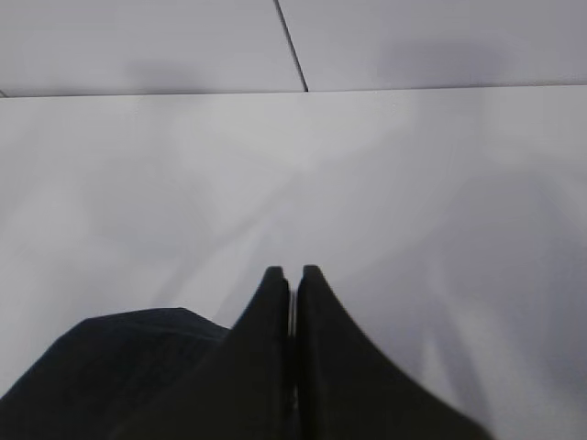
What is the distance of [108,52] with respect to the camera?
0.461m

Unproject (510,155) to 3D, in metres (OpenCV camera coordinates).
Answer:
(0.158, -0.035, 0.334)

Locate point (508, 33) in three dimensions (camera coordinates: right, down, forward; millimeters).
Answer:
(153, -122, 325)

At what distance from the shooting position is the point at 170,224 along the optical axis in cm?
39.7

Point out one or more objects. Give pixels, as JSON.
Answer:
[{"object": "lunch bag", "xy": [110, 366]}]

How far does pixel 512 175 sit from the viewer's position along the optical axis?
32.5 centimetres

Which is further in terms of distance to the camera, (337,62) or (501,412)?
(337,62)

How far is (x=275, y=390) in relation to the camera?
0.221ft

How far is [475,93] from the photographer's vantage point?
0.373m

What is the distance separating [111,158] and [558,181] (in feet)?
1.307

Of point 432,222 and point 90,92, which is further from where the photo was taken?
point 90,92

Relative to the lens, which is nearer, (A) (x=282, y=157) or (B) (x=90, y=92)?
(A) (x=282, y=157)

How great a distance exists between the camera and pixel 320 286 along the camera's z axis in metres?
0.104

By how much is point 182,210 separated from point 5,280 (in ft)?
0.586

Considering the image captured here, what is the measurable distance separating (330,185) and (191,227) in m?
0.125

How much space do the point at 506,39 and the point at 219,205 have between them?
258mm

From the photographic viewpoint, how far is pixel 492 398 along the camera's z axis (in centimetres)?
25.8

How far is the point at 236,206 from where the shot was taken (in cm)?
38.5
